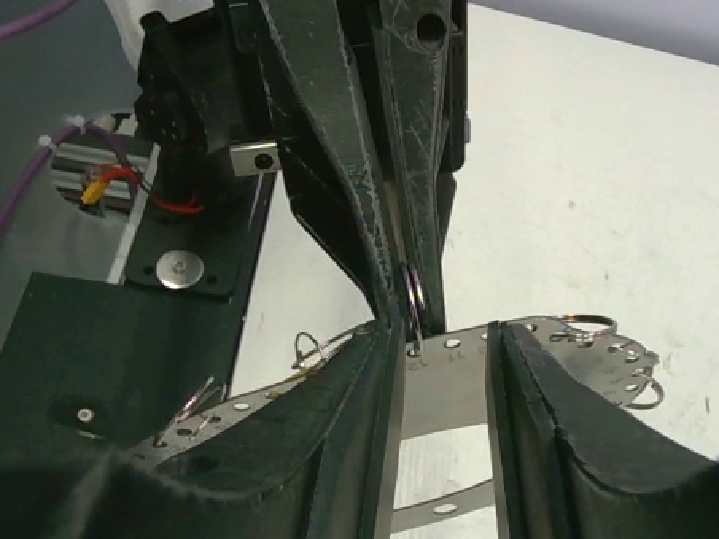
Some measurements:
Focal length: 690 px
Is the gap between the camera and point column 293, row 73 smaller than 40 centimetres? Yes
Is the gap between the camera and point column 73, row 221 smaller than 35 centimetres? No
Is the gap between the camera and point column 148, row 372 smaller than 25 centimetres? No
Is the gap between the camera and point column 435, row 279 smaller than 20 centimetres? Yes
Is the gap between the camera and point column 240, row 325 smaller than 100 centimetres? Yes
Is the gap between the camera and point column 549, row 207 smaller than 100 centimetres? Yes
